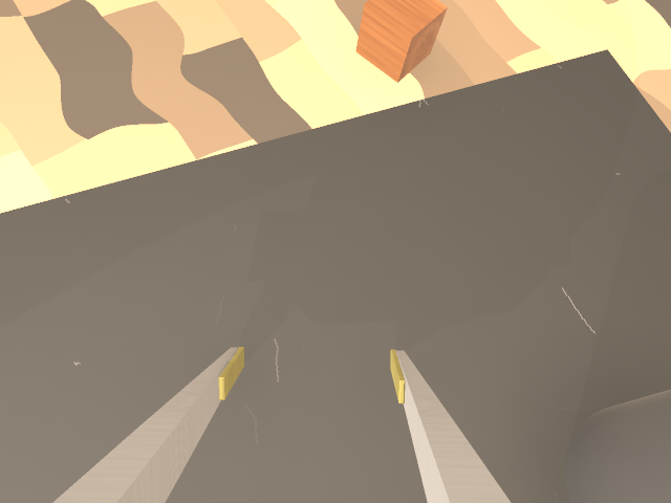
(1) depth of the block at (398, 34)
(in cm) A rough figure will do. Just the number.
Solution: 20
(2) Distance from camera to point (634, 3): does it exceed 60 cm? Yes or no?
Solution: no
(3) Point (364, 145) closer than 50 cm to the lens? Yes or no?
Solution: yes
(4) Farther one, point (435, 91) or point (438, 240)?
Solution: point (435, 91)
(5) Which is nearer to the camera, would you say: point (222, 238) or point (298, 55)?
Solution: point (222, 238)
(6) Quick sanity check: point (186, 128) more than 40 cm out from the camera? Yes or no?
Solution: no
